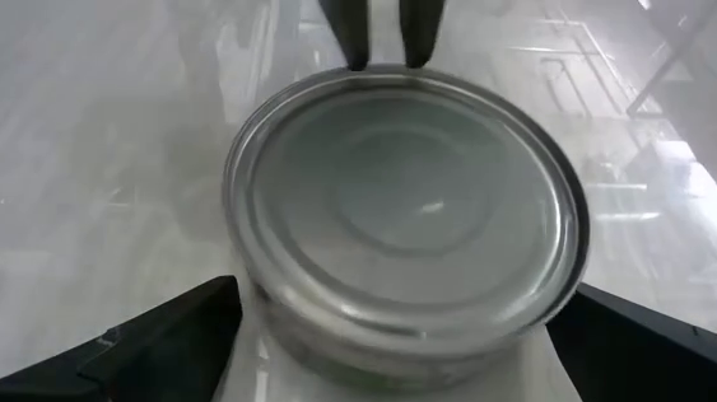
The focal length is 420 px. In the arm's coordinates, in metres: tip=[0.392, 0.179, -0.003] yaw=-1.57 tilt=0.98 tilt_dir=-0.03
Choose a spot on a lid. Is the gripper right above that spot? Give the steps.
Lid: pixel (405, 201)
Where the gripper would land: (399, 298)
Error right in the image ≈ -0.001 m
Error up in the image ≈ 0.012 m
Image right, in the arm's axes = (cos(yaw), sin(yaw)) = (cos(-1.57), sin(-1.57)) = (0.001, -1.000)
Image up, in the arm's axes = (-sin(yaw), cos(yaw)) = (1.000, 0.001)
Move = error right × image right + error up × image up = -0.001 × (0.001, -1.000) + 0.012 × (1.000, 0.001) = (0.012, 0.001) m
Target = tip + move = (0.392, 0.179) + (0.012, 0.001) = (0.404, 0.180) m
Length of the move = √(0.012² + 0.001²) = 0.012 m
Lined up (within 0.02 m)? 0.012 < 0.02, so yes
